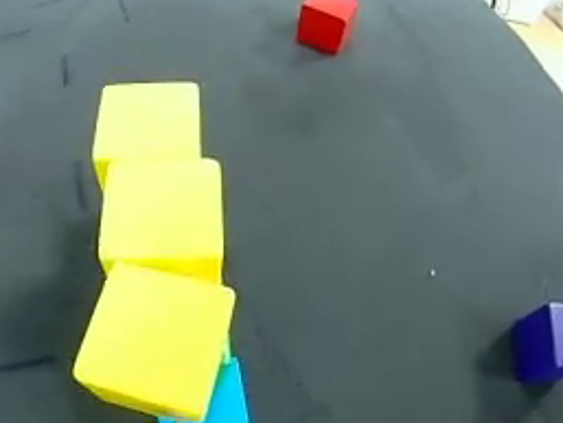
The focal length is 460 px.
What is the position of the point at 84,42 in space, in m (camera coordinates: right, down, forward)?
(-0.124, -0.116, 0.273)

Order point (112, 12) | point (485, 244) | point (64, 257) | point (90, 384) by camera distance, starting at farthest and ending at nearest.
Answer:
1. point (112, 12)
2. point (485, 244)
3. point (64, 257)
4. point (90, 384)

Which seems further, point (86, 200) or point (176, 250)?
point (86, 200)

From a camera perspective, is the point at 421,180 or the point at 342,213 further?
the point at 421,180

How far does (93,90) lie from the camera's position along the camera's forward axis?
0.250 meters

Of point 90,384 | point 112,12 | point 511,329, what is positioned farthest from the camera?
point 112,12

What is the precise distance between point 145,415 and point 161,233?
0.317 ft

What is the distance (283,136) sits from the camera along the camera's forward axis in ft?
0.824

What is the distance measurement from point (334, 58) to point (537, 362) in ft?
0.714

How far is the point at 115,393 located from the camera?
0.294 feet

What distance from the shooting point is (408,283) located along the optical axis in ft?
0.712

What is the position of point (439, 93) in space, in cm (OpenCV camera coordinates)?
(11.1, -8.1, 29.8)

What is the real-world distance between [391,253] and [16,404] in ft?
0.610

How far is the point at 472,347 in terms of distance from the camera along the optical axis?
0.206 meters

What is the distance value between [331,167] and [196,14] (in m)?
0.153

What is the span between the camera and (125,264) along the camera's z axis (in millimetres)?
103

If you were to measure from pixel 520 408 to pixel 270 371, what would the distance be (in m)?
0.131

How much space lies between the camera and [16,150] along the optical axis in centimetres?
22.0

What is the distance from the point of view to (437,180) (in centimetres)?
25.5

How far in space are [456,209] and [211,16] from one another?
0.203m

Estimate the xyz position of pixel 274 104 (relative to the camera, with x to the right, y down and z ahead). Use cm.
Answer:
(-0.2, -6.2, 26.3)

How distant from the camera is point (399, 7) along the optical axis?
1.149 ft

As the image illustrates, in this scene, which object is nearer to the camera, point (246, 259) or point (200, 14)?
point (246, 259)
